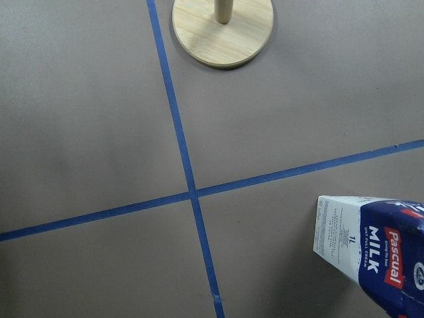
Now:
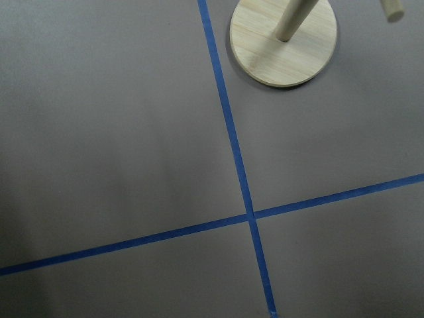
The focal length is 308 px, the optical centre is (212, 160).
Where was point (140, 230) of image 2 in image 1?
[81, 207]
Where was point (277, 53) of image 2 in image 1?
[216, 35]
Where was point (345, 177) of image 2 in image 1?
[286, 155]
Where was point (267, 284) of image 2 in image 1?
[209, 265]
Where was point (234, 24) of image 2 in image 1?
[176, 7]
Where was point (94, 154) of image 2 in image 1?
[38, 130]
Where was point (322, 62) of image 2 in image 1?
[260, 43]
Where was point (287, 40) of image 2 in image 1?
[226, 23]
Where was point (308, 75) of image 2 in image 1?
[246, 55]
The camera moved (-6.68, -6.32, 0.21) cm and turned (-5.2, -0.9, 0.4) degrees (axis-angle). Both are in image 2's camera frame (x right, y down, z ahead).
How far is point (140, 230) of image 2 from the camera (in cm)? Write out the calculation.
Same point in image 1: (81, 207)
Lens distortion: small
Without the rotation = (81, 207) rotated by (5.2, 0.9, -0.4) degrees = (88, 179)
Disparity in x = 88 − 140 = -52 px
Pixels from centre = 88 − 212 = -124 px
Depth = (focal length × move right − pixels from centre × move ahead) ÷ disparity = (308 × (-6.68) − (-124) × 0.21) ÷ (-52) = (-2057.44 − (-26.04)) ÷ (-52) = -2031.4 ÷ (-52) = 39.1 cm
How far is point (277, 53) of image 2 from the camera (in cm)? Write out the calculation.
Same point in image 1: (216, 35)
Lens distortion: small
Without the rotation = (216, 35) rotated by (5.2, 0.9, -0.4) degrees = (220, 1)
Disparity in x = 220 − 277 = -57 px
Pixels from centre = 220 − 212 = 8 px
Depth = (focal length × move right − pixels from centre × move ahead) ÷ disparity = (308 × (-6.68) − 8 × 0.21) ÷ (-57) = (-2057.44 − 1.68) ÷ (-57) = -2059.12 ÷ (-57) = 36.1 cm
